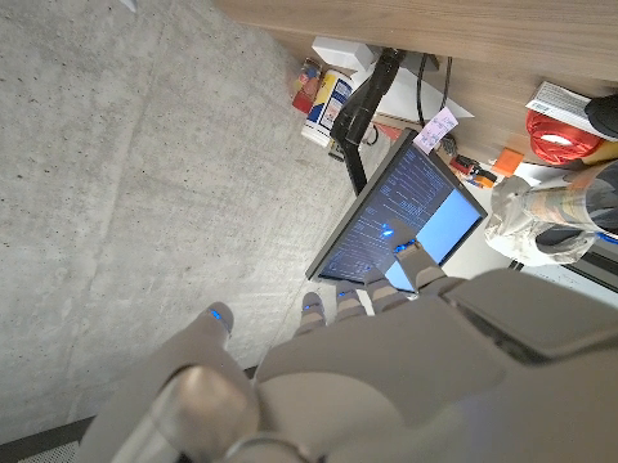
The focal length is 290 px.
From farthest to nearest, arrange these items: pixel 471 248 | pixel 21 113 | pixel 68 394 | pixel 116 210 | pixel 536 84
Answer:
1. pixel 471 248
2. pixel 68 394
3. pixel 116 210
4. pixel 21 113
5. pixel 536 84

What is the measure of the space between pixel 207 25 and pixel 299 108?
0.399 m

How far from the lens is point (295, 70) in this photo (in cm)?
110.2

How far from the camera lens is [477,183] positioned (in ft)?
5.718

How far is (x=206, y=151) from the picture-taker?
986mm

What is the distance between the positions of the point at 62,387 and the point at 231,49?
1.255m

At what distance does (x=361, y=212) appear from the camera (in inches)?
24.83

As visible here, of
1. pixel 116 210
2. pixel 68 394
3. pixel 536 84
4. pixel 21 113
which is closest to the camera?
pixel 536 84

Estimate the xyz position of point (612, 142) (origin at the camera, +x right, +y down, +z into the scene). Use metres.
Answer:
(0.499, -0.134, 0.521)

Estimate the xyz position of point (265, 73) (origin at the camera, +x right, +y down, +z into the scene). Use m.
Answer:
(-0.156, -0.510, 1.024)

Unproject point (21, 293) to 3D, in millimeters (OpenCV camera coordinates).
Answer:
(-841, 167, 762)

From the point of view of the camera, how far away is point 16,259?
0.721 meters

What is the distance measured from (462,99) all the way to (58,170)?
103.4 cm

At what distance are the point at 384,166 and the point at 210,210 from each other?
73.6cm

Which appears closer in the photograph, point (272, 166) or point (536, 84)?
point (536, 84)

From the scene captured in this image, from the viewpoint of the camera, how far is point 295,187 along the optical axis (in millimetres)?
1379

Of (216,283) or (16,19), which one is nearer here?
(16,19)

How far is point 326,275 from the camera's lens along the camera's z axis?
0.701 meters

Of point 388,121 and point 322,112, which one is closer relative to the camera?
point 322,112

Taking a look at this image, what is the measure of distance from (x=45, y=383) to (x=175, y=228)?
2.227 feet

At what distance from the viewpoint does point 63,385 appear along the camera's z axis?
3.171ft

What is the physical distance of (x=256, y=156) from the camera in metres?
1.148

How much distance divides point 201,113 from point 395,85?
1.957 feet
